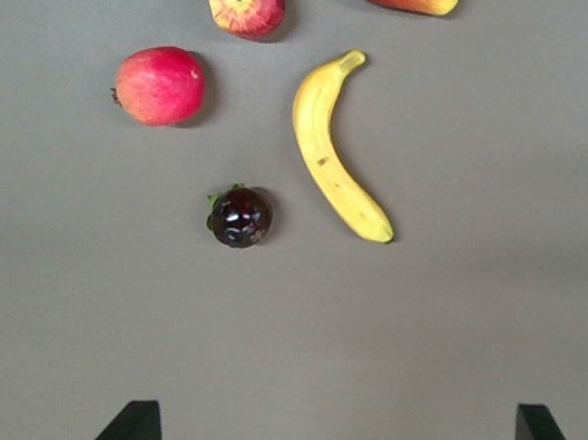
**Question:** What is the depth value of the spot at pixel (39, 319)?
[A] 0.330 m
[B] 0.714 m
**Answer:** [B] 0.714 m

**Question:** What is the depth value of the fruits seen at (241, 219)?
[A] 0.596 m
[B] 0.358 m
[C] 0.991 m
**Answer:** [A] 0.596 m

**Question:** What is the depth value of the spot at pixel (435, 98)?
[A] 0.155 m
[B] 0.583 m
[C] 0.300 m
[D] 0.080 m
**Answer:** [B] 0.583 m

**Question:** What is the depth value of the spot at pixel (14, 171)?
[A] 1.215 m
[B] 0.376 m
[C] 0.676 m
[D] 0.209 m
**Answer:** [C] 0.676 m

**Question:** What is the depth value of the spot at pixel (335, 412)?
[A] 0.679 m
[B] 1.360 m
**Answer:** [A] 0.679 m

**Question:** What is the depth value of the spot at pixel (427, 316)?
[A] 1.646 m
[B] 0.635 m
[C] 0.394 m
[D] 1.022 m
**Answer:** [B] 0.635 m

